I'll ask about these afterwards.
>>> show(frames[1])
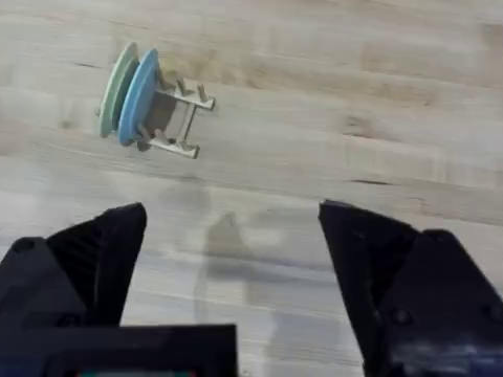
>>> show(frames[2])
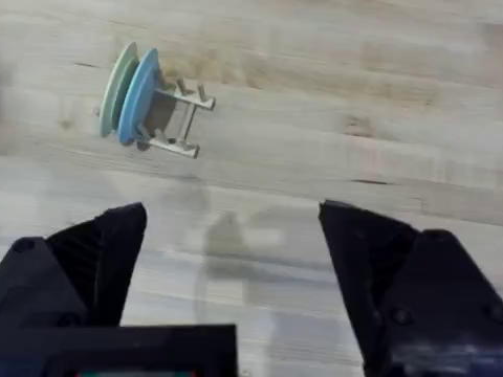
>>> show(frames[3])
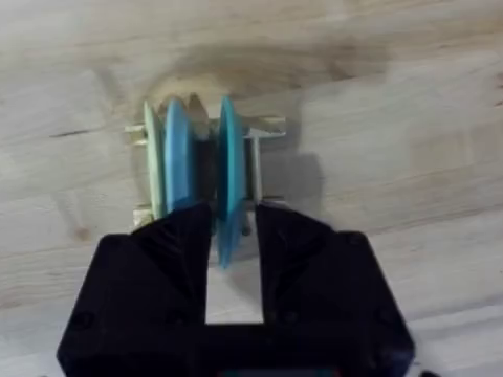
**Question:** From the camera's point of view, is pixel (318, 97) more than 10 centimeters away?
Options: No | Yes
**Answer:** Yes

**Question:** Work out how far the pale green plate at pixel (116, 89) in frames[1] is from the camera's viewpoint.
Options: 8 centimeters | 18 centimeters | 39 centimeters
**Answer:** 39 centimeters

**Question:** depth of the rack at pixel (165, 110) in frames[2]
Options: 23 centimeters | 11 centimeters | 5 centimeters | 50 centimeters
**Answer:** 50 centimeters

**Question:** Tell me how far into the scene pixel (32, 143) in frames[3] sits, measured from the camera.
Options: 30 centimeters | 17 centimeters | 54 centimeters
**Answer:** 30 centimeters

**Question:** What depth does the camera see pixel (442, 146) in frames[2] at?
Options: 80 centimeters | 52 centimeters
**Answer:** 52 centimeters

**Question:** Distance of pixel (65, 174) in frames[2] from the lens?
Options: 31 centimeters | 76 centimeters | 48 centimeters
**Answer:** 48 centimeters

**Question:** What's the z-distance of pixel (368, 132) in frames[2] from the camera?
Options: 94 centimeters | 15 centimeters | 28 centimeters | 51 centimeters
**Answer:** 51 centimeters

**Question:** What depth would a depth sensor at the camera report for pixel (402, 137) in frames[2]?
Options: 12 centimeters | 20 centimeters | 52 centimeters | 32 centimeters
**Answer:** 52 centimeters

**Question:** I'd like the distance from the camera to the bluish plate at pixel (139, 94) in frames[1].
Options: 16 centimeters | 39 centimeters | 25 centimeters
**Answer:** 39 centimeters

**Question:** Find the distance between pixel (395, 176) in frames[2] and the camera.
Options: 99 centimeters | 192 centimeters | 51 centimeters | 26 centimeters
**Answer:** 51 centimeters

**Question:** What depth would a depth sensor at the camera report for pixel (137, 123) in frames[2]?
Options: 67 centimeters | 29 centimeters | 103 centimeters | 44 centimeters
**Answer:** 44 centimeters

